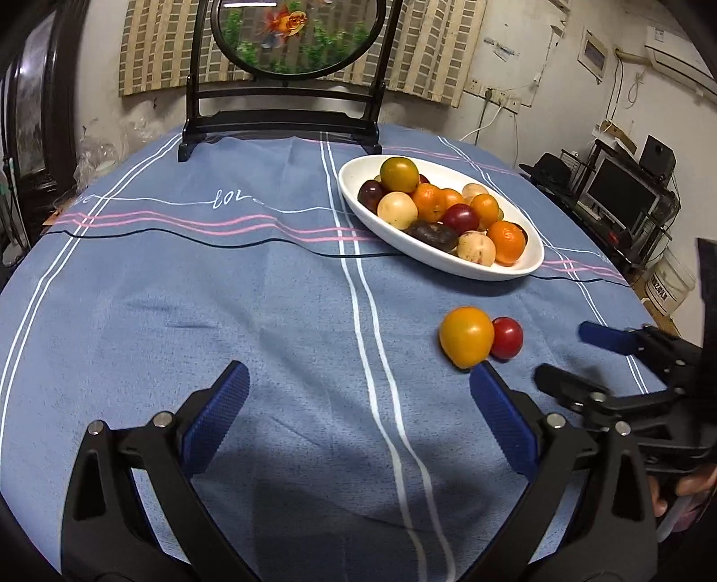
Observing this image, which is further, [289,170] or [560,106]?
[560,106]

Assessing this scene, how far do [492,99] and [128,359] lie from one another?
1.474 meters

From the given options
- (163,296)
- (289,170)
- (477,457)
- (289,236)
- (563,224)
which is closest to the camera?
(477,457)

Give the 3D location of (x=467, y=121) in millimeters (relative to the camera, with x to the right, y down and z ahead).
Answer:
(504, -754, 1046)

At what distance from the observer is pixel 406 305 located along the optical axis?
20.9cm

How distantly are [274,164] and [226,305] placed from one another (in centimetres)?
25.6

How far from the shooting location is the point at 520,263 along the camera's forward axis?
266 millimetres

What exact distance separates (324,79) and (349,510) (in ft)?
3.786

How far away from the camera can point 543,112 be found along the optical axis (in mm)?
996

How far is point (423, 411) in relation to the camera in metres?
0.147

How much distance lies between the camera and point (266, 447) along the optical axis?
0.374 feet

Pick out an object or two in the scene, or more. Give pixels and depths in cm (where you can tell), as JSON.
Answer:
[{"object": "small red fruit", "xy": [508, 338], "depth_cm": 17.2}, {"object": "round goldfish panel", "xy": [297, 37]}, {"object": "white oval bowl", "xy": [354, 197]}, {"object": "yellow-orange fruit", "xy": [466, 337], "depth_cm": 16.2}, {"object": "monitor", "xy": [623, 193]}]

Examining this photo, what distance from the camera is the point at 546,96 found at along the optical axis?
925mm

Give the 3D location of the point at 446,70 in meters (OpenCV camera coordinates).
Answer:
(0.342, -0.836, 0.797)

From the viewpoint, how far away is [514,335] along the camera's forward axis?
0.567ft

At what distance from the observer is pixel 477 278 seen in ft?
0.724

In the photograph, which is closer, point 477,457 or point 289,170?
point 477,457

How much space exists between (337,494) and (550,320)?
0.790 ft
